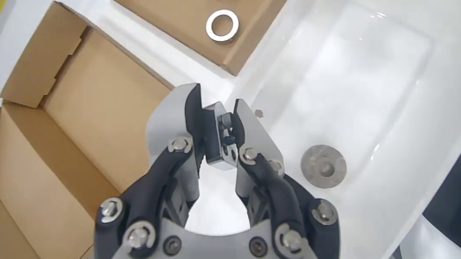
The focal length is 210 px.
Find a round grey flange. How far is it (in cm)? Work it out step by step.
Location: (322, 164)
Edge pixels: (302, 156), (344, 177)
Size in the image = √((344 - 302)² + (177 - 156)²) = 47 px
Physical size ≈ 5.8 cm
Distance from the camera = focal length × physical size / size in the image = 210 × 5.8 / 47 = 25.9 cm
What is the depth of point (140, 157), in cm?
33.2
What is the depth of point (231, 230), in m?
0.291
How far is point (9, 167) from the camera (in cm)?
35.3
